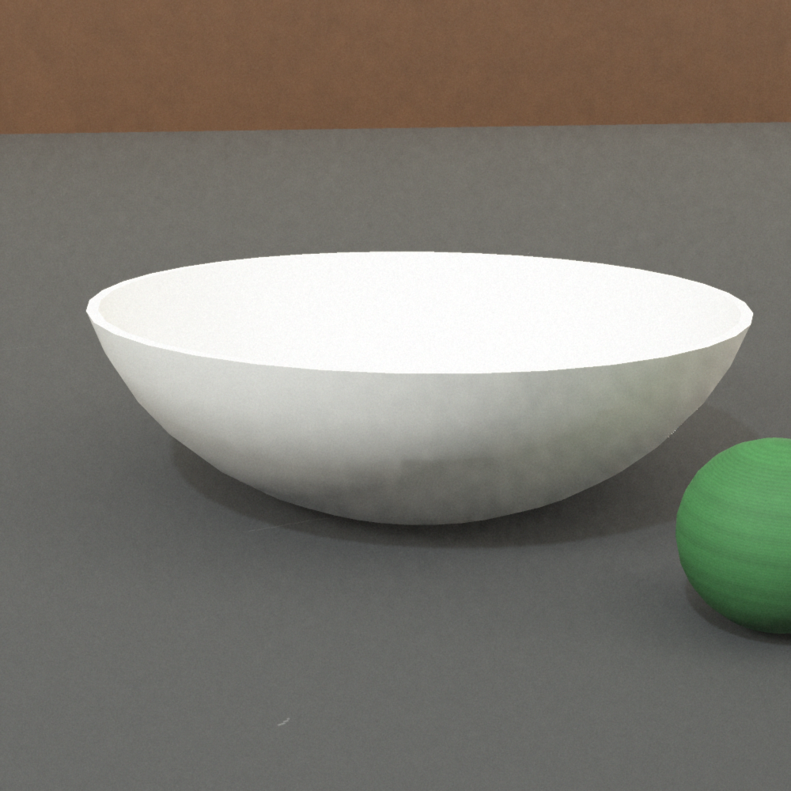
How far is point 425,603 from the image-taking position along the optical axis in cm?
26.0

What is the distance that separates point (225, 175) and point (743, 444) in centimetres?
129.4

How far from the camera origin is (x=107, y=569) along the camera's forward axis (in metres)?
0.277

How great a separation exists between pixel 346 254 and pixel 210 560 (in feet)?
0.532

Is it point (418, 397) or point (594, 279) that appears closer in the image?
point (418, 397)

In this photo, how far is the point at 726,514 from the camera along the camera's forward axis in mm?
232

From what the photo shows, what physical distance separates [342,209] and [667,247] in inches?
13.88

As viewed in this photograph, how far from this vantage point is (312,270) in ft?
1.342

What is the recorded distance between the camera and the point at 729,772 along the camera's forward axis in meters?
0.197

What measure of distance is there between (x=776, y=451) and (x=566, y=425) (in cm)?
4.5

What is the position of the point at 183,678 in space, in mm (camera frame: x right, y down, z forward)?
(-41, 55, 226)

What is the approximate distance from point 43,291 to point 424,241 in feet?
1.025

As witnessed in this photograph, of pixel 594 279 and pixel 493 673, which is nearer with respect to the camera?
pixel 493 673

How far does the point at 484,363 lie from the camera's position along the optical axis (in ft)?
1.317

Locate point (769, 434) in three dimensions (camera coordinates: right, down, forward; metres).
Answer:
(0.125, 0.013, 0.388)

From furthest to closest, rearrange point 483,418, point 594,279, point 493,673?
point 594,279, point 483,418, point 493,673

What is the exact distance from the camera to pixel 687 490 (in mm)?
248

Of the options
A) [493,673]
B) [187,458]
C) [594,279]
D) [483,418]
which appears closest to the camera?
[493,673]

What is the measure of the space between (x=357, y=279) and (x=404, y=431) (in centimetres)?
17.0

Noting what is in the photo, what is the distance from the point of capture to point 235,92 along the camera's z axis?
2.857 metres

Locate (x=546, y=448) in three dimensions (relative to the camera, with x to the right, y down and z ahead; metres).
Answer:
(0.034, 0.012, 0.262)

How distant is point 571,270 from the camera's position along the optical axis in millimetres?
399
